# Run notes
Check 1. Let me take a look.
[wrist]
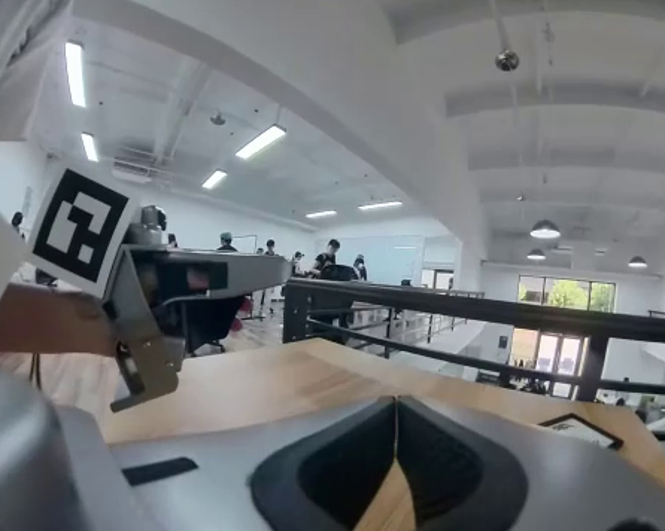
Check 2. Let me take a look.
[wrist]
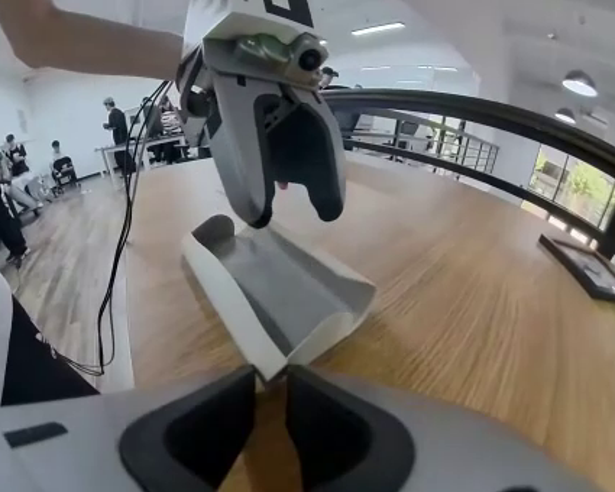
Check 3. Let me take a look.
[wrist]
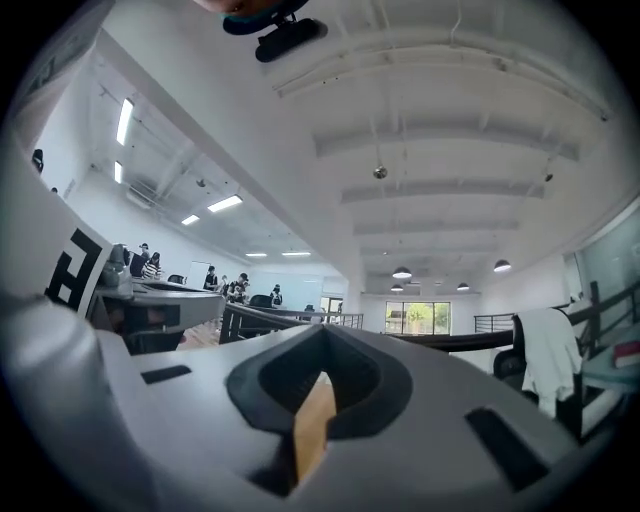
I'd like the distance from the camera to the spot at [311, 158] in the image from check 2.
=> ~0.17 meters.
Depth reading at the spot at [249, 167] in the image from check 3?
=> ~1.26 meters.
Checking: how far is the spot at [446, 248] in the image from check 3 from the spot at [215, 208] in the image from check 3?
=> ~6.74 meters.
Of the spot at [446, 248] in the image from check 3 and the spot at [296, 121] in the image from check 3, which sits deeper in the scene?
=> The spot at [446, 248] in the image from check 3.
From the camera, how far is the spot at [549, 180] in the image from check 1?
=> ~2.85 meters.
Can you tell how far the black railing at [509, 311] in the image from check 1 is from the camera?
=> ~0.57 meters.
